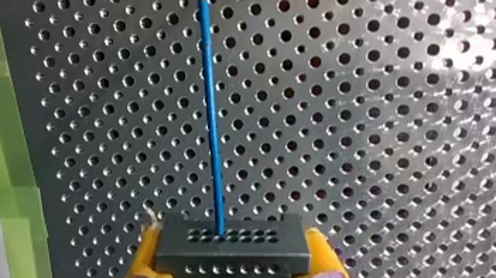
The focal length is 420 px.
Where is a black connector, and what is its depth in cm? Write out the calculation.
Location: (264, 258)
Opposite edges: (159, 248), (308, 250)
Span in pixels = sqrt((308 - 159)^2 + (250 - 248)^2) = 149 px
Actual span ≈ 4.0 cm
Depth = focal length * actual span / span in pixels = 420 * 4.0 / 149 = 11.3 cm
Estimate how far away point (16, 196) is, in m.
0.364
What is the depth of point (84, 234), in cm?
36.6
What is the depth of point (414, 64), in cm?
30.2
